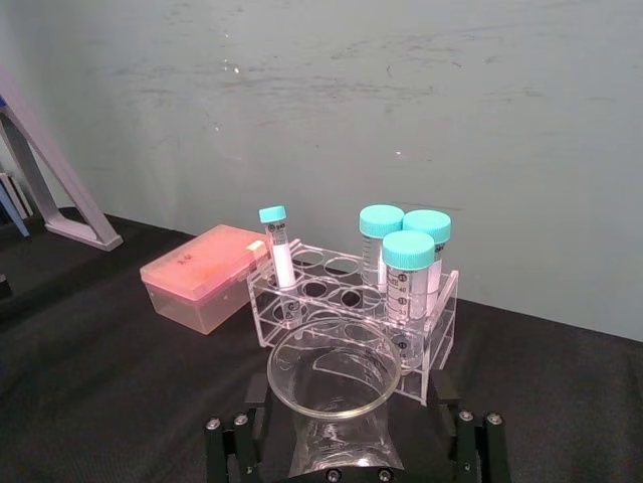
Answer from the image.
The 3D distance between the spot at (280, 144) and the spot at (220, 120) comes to 6 in.
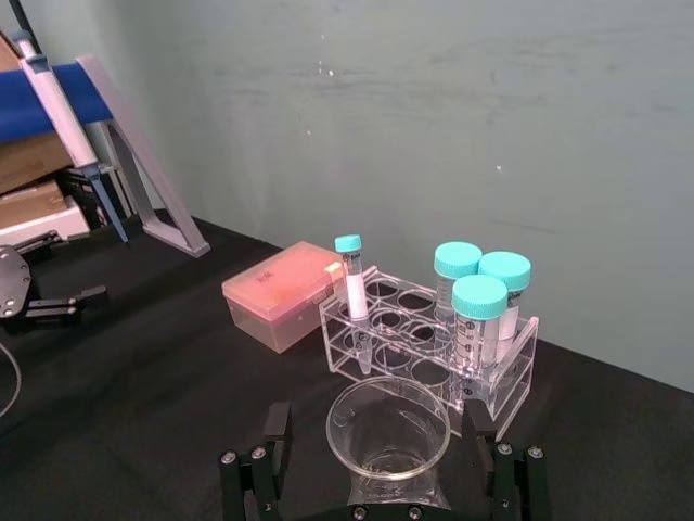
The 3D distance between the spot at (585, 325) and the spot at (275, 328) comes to 20 in.
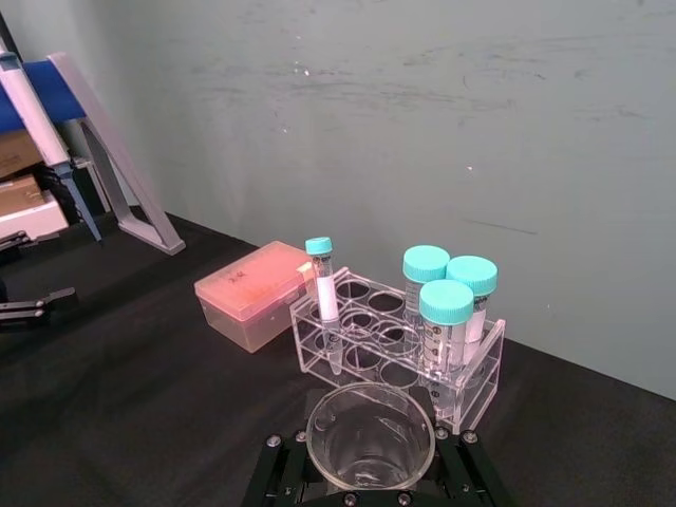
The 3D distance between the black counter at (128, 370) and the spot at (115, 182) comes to 15 in.
